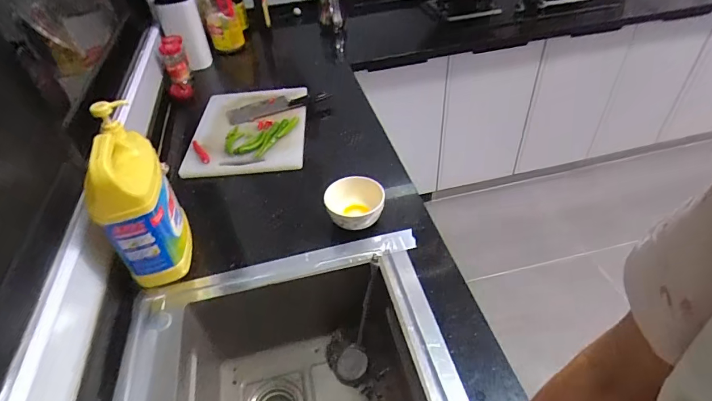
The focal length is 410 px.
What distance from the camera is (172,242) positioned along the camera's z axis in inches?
28.09

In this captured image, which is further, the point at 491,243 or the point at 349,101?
the point at 491,243

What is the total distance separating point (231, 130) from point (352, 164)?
1.167ft

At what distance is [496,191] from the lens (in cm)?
208.5

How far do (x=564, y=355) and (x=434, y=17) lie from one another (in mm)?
1498

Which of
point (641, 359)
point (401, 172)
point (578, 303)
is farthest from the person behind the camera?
point (578, 303)

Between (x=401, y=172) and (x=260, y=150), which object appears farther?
(x=401, y=172)

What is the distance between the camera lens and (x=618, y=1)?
1620 mm

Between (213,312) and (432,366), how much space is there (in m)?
0.413

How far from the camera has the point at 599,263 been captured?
163.3cm

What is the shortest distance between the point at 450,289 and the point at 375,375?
0.254 meters

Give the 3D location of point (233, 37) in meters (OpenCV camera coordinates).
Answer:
(-0.496, -0.659, 1.664)

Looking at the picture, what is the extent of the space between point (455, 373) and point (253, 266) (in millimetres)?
411

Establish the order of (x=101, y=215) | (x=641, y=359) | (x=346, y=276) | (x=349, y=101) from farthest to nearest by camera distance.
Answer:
(x=349, y=101) > (x=346, y=276) > (x=101, y=215) > (x=641, y=359)

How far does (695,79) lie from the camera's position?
1.996 meters

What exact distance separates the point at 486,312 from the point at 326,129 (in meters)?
0.931

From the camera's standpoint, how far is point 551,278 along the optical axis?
164.5cm

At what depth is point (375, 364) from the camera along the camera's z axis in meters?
0.830

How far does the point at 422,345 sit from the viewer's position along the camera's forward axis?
0.636m

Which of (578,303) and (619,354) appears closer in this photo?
(619,354)

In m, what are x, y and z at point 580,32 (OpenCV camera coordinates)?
(0.874, -0.653, 1.599)

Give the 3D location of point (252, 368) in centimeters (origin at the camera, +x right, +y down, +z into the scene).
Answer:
(-21.3, 34.6, 84.4)

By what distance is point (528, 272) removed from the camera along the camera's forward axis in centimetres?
170.1
